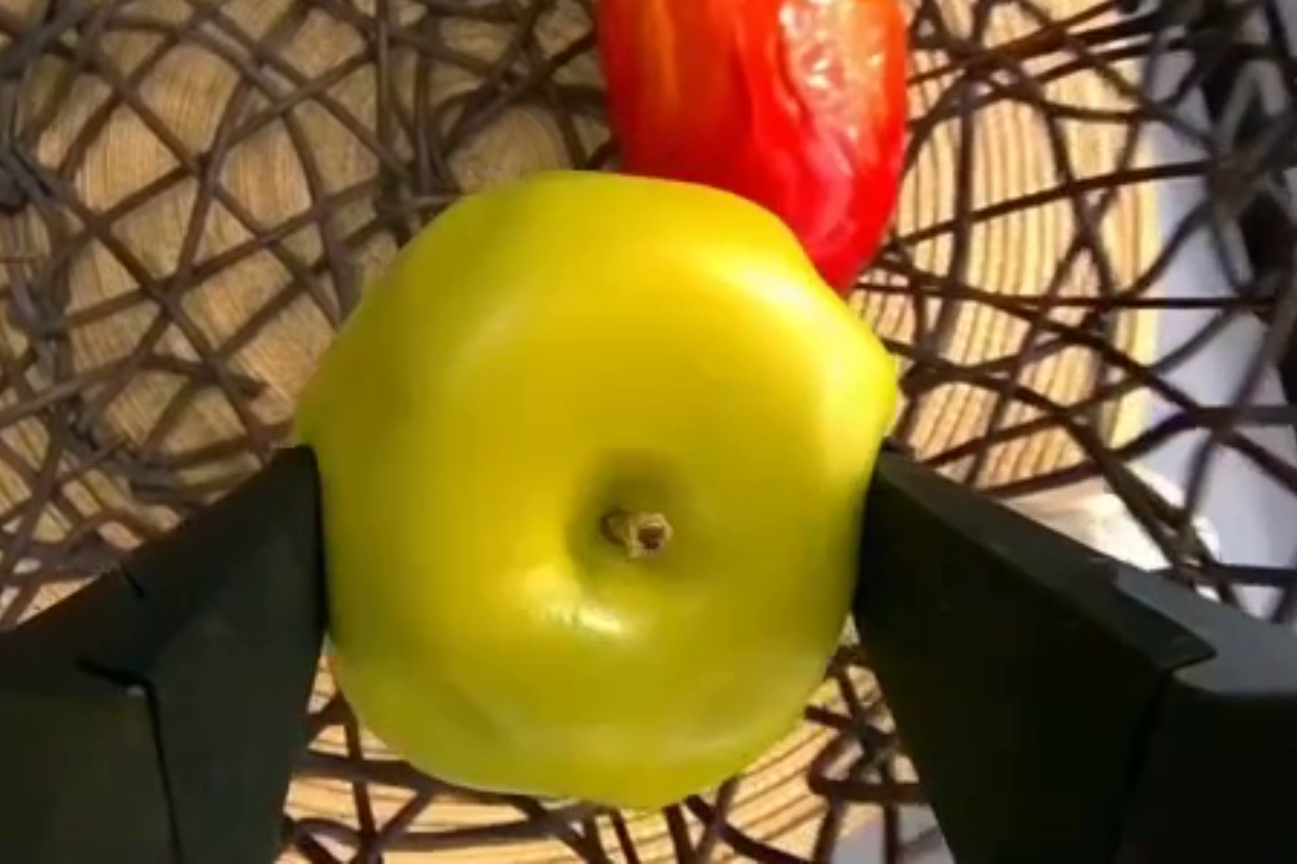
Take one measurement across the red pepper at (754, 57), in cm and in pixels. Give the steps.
True size: about 6.2 cm
Edges: (602, 57), (905, 57)
Apparent size = 905 - 602 = 303 px
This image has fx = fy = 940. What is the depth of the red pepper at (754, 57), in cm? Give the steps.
Depth = focal length * true size / apparent size = 940 * 6.2 / 303 = 19.2 cm
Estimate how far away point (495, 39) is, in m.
0.233
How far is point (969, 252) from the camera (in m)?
0.218
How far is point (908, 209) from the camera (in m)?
0.227
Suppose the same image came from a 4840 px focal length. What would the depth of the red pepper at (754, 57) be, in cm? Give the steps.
Depth = focal length * true size / apparent size = 4840 * 6.2 / 303 = 99.0 cm
